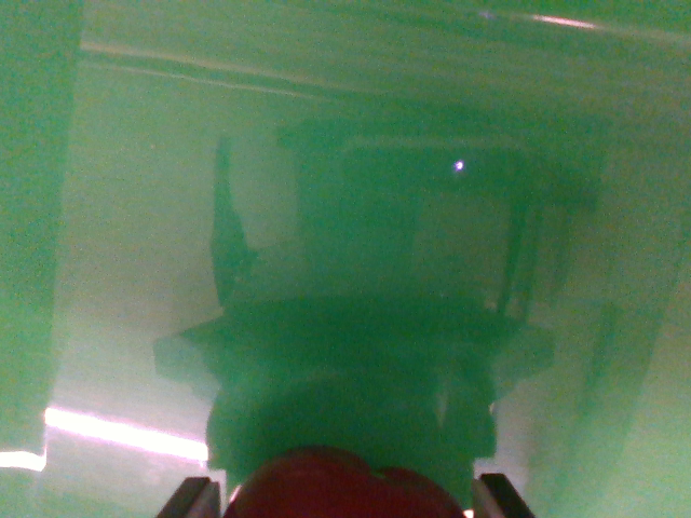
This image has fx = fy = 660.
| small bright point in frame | yes |
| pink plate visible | no |
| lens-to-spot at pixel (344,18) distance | 5.8 inches |
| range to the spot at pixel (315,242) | 6.3 inches |
